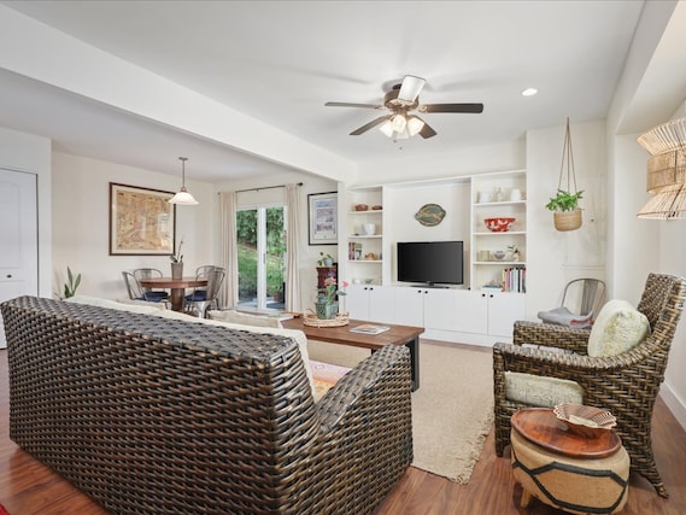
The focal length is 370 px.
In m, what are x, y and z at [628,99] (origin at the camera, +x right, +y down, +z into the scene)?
(2.03, -1.12, 2.53)

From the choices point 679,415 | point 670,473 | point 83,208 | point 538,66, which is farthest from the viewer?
point 83,208

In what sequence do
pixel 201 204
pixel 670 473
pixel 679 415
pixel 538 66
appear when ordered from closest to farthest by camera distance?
1. pixel 670 473
2. pixel 679 415
3. pixel 538 66
4. pixel 201 204

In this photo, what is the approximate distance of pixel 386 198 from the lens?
529 cm

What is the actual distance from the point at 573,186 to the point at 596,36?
6.40ft

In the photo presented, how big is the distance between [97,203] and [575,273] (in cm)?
657

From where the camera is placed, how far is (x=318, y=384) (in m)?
2.11

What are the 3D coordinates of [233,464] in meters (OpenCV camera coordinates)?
(-0.31, 0.59, 1.05)

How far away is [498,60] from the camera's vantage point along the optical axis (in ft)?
8.84

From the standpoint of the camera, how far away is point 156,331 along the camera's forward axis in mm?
1246

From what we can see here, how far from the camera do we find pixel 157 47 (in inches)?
103

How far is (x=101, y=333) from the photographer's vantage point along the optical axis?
4.55ft

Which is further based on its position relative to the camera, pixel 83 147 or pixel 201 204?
pixel 201 204

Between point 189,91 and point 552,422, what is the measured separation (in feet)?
11.7

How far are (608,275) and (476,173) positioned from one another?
197 cm

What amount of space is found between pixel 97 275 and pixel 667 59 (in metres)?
6.75

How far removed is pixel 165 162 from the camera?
5.68 m

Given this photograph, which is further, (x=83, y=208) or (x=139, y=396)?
(x=83, y=208)

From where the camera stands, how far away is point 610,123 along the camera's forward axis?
3447 millimetres

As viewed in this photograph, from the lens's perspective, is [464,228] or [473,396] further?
[464,228]

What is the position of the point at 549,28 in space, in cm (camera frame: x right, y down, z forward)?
(132, -147, 230)

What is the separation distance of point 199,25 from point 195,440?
243 centimetres

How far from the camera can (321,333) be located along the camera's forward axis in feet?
9.76
